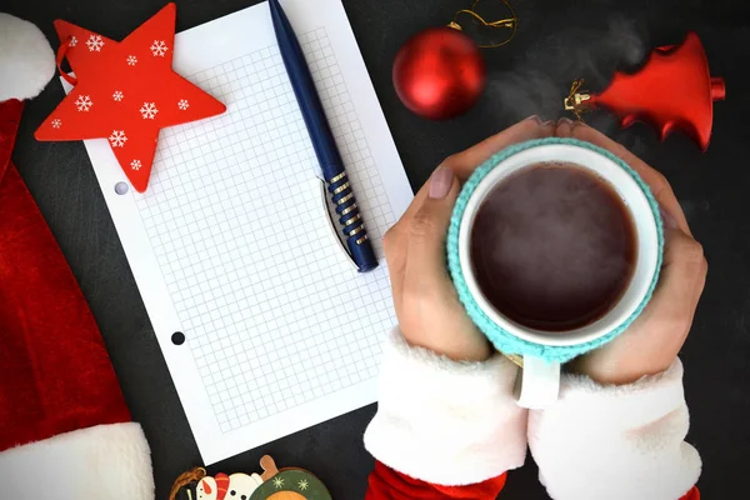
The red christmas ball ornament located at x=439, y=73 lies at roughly 52.6 cm from the camera.
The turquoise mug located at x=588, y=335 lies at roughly 39.9 cm from the camera.
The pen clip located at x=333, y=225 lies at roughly 56.6 cm from the camera.
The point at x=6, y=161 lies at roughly 56.6 cm from the camera.
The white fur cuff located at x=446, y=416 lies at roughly 49.4 cm from the camera.
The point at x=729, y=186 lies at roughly 56.6 cm from the camera.
